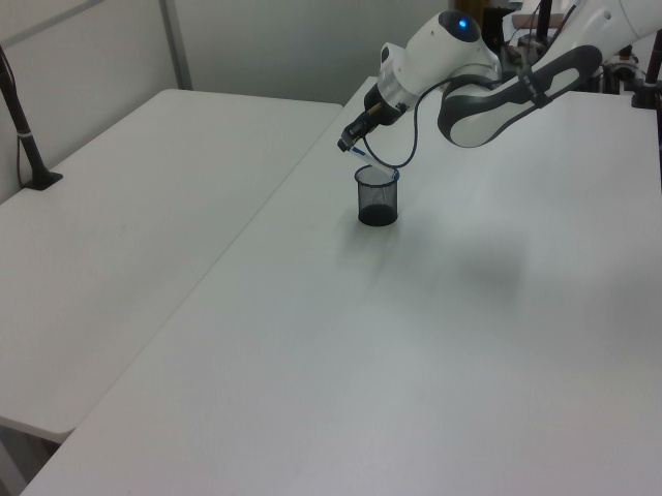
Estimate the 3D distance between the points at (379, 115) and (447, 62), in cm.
17.1
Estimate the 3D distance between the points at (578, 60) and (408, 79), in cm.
26.9
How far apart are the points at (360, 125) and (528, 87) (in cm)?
32.3
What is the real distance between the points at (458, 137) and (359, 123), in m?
0.215
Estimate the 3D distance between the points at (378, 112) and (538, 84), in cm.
29.3
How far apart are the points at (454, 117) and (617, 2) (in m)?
0.270
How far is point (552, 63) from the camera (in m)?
0.916
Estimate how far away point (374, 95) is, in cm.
111.5
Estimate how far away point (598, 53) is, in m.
0.904
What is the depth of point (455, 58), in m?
0.994
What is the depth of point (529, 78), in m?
0.935
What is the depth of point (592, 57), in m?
0.901
